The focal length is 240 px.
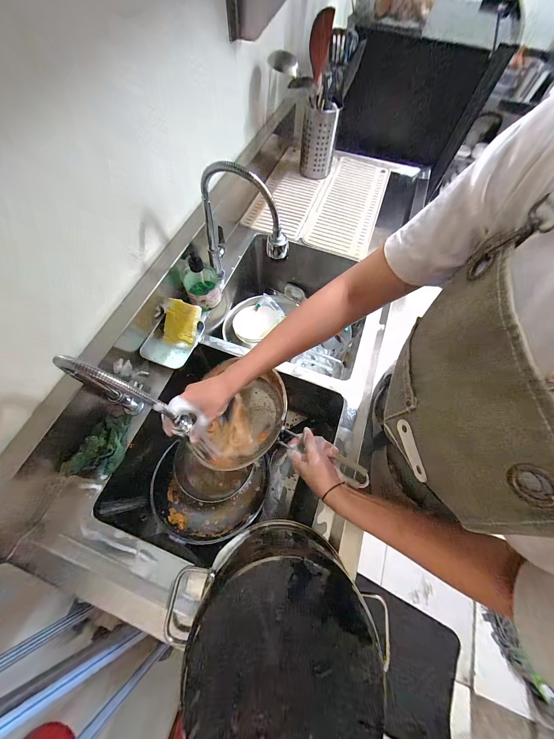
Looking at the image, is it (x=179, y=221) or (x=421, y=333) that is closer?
(x=421, y=333)

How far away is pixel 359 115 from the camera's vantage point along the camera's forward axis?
0.754 m

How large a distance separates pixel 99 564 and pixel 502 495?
0.571 metres

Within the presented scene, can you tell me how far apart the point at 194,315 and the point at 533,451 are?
54.8cm

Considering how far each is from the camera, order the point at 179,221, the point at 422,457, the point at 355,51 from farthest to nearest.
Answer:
the point at 179,221 > the point at 355,51 > the point at 422,457

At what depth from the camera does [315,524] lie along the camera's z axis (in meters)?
0.445

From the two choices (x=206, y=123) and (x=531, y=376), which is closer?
(x=531, y=376)

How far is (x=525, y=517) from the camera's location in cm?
16.3

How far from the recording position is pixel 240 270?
34.10 inches

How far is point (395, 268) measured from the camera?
27.7 cm

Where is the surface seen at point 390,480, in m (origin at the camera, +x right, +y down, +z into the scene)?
(0.183, 0.180, 0.382)

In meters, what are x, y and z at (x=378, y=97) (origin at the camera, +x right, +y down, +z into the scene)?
(0.320, -0.857, 0.743)

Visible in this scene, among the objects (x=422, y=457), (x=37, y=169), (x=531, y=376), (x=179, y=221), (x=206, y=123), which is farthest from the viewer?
(x=179, y=221)

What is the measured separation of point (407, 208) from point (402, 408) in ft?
3.438

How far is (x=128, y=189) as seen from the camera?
109.0cm

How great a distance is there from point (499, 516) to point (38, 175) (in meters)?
0.770

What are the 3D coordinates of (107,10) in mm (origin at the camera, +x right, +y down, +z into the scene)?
(-363, -771, 508)

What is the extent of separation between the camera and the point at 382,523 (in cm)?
31.6

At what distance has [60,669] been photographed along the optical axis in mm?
424

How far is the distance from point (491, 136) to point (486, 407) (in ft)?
8.699

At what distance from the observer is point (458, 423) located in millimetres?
205

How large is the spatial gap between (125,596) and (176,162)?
1401 mm

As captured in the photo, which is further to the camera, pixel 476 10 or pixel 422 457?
pixel 476 10
